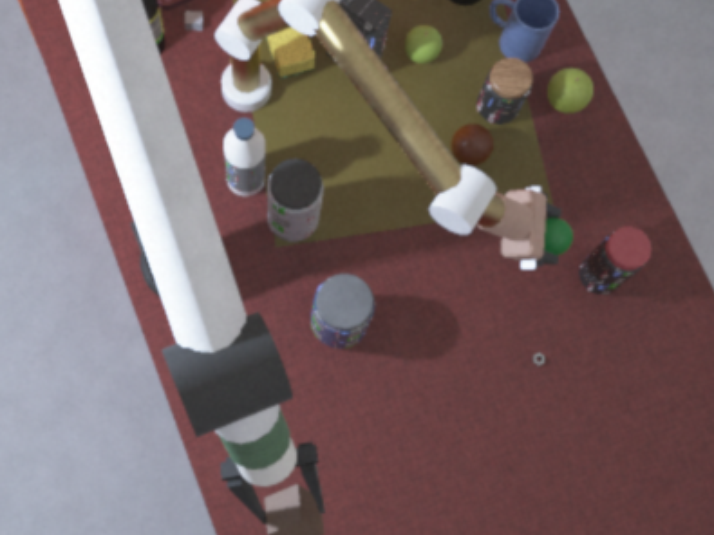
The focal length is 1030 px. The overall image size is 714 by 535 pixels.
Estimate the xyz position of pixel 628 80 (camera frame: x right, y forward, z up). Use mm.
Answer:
(717, 2844, 494)

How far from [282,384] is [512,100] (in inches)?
33.13

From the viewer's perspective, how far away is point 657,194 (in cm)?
170.9

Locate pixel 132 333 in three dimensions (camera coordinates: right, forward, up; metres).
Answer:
(-0.556, 2.522, -0.164)

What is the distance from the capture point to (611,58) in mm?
2859

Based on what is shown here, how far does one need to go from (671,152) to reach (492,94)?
4.271 ft

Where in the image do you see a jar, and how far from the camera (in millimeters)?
(293, 199), 1490 millimeters

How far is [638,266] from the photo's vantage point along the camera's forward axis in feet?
4.983

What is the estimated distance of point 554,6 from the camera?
1683mm

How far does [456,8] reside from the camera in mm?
1778

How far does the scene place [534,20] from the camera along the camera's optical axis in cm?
175.3

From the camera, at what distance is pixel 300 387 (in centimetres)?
156.3

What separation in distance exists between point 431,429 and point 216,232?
713 mm

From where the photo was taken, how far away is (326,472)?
1529 mm

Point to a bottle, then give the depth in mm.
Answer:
(244,158), 1514 mm
